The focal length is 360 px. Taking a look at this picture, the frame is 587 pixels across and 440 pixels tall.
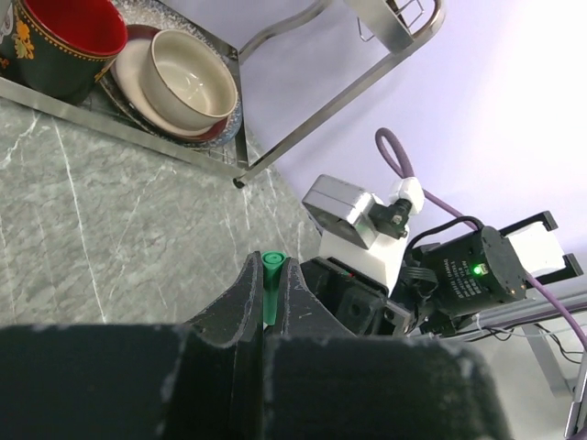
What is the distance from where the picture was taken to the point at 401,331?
0.215m

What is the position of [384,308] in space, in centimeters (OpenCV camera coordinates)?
(5.6, 5.2, 21.7)

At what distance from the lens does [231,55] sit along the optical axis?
0.724 meters

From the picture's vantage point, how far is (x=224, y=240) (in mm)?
574

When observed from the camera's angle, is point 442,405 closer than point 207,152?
Yes

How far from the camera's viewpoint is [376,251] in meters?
0.226

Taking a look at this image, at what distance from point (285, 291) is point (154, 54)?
0.527 metres

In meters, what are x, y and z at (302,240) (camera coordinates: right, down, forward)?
(0.020, 0.037, 0.734)

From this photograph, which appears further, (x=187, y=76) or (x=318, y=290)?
(x=187, y=76)

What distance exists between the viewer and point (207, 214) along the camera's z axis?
57.2cm

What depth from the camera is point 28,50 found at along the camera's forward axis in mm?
359

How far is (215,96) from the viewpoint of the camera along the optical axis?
588mm

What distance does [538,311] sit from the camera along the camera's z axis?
67.5cm

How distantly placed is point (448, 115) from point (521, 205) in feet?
0.713

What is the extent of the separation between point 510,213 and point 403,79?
0.324 metres

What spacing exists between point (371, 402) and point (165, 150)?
0.555 meters

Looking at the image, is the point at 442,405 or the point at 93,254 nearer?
the point at 442,405

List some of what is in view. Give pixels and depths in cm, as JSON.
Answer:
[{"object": "green pen cap", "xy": [271, 287], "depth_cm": 10.6}]
